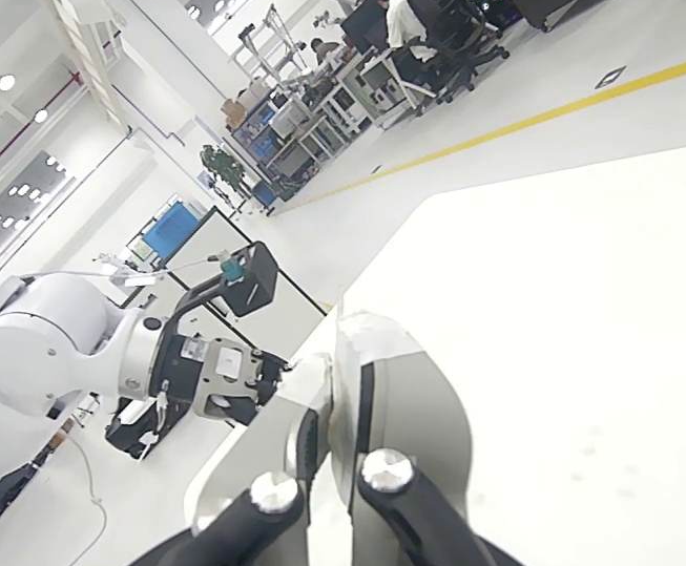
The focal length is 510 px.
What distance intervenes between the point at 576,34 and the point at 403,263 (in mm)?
3777

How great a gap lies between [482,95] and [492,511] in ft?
14.799

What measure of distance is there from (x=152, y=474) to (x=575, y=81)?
3533 millimetres

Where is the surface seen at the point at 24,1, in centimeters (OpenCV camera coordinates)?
(-292.1, -263.2, 465.2)

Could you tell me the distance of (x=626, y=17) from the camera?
319.4 cm

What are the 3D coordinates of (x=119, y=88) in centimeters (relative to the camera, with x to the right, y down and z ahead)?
(-263.9, -234.6, 612.4)

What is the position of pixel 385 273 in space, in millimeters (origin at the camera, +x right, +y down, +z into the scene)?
(67, -13, 727)

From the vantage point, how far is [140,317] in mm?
402

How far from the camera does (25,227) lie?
583.2 centimetres

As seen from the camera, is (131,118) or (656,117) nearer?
(656,117)

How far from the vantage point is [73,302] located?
0.389 metres

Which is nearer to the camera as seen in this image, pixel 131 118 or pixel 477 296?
pixel 477 296

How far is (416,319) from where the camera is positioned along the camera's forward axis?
21.71 inches

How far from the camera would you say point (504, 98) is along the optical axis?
12.641 ft

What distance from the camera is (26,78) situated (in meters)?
5.464

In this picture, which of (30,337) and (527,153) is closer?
(30,337)

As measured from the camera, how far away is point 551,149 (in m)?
2.574

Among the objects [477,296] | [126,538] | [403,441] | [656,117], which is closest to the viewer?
[403,441]

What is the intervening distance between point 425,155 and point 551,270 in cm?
393.7

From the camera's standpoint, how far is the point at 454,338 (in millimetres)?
469

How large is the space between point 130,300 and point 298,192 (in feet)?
20.893

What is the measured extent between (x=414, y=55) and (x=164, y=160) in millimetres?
3193

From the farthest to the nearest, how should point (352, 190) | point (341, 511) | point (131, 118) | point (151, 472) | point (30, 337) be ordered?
1. point (131, 118)
2. point (352, 190)
3. point (151, 472)
4. point (341, 511)
5. point (30, 337)
